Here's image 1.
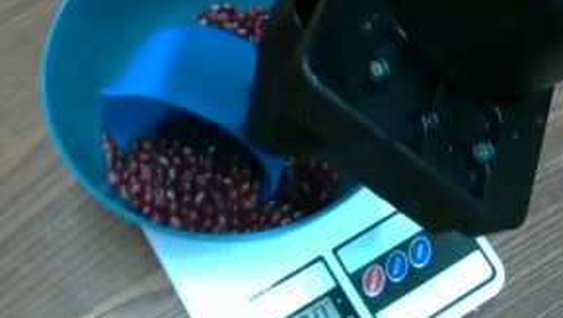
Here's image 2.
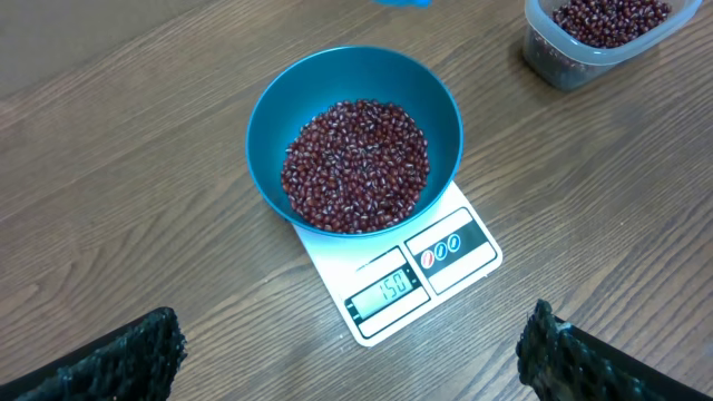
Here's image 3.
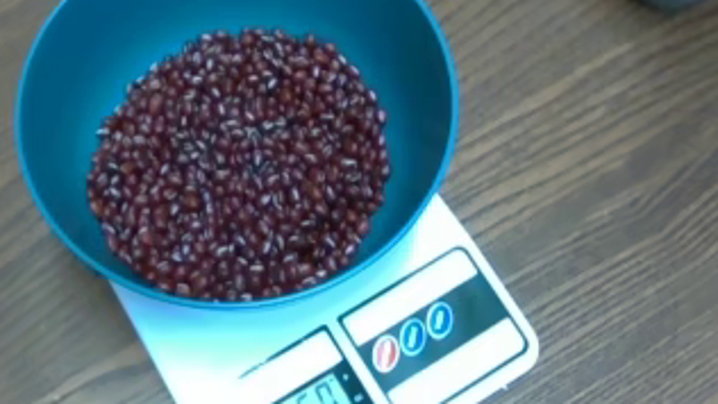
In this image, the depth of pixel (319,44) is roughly 34.4 cm.
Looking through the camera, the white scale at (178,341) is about 31.8 cm away.
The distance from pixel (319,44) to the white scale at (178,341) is 15.0 cm.
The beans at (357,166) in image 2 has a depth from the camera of 32.1 cm.
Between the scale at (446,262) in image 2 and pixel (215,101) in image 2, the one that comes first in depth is the scale at (446,262) in image 2.
